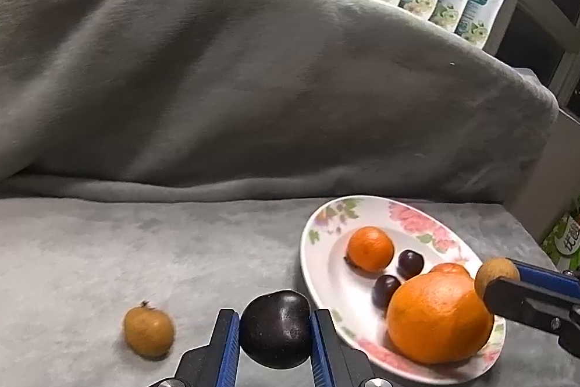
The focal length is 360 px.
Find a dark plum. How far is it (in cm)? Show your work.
Pixel: (276, 329)
Edge pixels: (275, 291), (275, 369)
Size in pixels = 369 − 291 = 78 px
True size ≈ 2.6 cm
Distance from the camera = focal length × true size / size in pixels = 360 × 2.6 / 78 = 12.0 cm
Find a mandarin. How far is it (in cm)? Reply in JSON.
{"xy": [370, 248], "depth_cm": 26.0}
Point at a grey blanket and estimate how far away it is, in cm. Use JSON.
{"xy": [20, 283], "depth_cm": 18.4}
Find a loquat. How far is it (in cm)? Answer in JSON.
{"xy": [148, 330], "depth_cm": 17.3}
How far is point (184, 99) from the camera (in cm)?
25.2
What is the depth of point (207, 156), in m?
0.29
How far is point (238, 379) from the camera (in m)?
0.19
